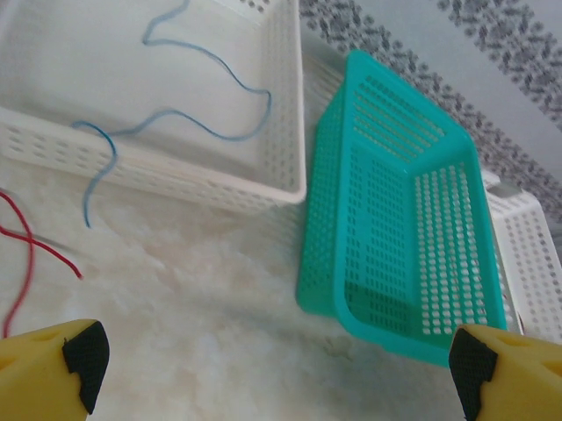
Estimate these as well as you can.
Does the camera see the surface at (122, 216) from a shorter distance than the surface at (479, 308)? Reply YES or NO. YES
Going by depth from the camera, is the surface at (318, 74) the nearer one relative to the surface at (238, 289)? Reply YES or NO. NO
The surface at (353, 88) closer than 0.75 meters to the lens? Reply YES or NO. YES
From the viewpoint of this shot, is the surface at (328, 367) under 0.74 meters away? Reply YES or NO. YES
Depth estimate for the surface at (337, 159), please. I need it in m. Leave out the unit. 0.348
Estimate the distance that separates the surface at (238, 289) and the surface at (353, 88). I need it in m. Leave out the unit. 0.256
